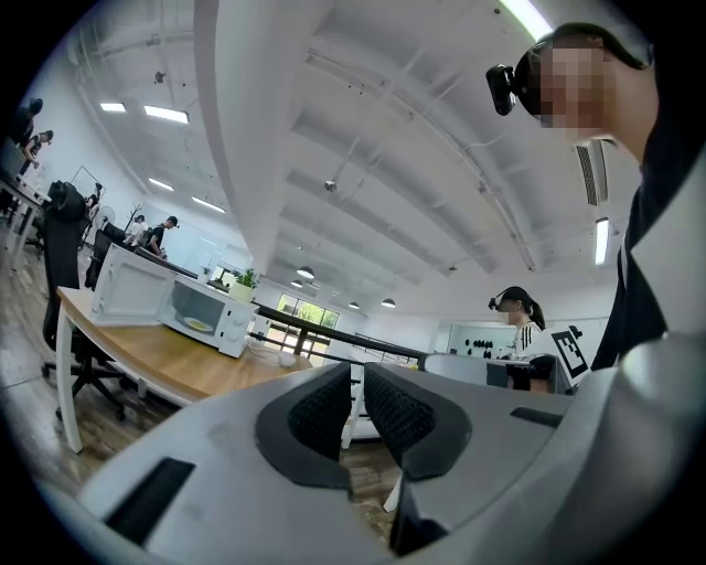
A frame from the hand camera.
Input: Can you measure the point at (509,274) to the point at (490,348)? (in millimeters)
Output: roughly 2590 mm
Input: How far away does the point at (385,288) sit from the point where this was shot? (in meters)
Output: The depth is 6.492 m.
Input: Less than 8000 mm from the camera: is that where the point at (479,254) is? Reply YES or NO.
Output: YES
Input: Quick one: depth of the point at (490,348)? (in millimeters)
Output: Depth: 4551 mm.
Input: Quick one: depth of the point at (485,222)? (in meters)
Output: It's roughly 2.725 m from the lens.
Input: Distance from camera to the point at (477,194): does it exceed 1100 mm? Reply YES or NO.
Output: YES
